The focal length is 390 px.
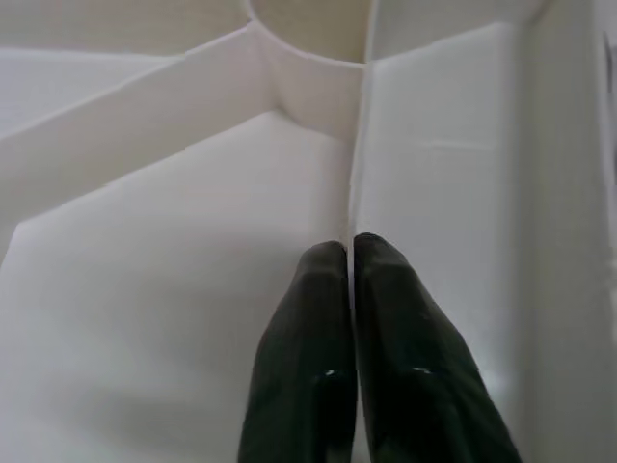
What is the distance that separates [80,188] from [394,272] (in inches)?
5.43

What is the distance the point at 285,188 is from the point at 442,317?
85mm

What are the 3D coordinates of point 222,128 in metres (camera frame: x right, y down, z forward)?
(-0.036, -0.043, 0.151)

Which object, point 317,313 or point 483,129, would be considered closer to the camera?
point 317,313

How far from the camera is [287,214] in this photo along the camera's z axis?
13.4 cm

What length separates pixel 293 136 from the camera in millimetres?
144

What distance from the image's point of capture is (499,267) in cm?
11.6

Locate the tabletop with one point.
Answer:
(351, 145)

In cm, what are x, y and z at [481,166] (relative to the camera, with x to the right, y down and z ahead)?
(5.7, -2.4, 12.8)

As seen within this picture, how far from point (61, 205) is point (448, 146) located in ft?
0.502

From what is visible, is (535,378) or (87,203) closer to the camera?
(535,378)

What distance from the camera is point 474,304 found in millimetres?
113

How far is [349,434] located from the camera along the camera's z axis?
0.065m

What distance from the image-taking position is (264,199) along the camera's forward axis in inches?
5.48

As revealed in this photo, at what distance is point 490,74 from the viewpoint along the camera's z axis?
14.0 cm

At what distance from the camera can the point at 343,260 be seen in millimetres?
81

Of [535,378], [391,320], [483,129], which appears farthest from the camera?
[483,129]
